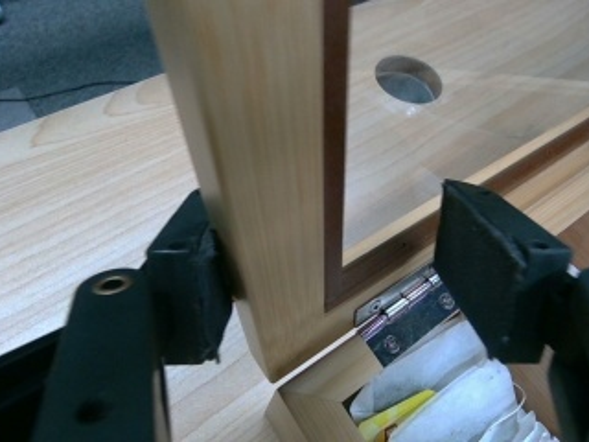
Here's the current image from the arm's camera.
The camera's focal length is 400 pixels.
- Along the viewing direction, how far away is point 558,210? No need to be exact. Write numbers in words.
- fourteen centimetres
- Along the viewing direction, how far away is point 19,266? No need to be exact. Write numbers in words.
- nineteen centimetres
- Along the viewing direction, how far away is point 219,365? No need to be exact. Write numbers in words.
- seventeen centimetres
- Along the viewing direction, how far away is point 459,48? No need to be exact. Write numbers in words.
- thirty-one centimetres
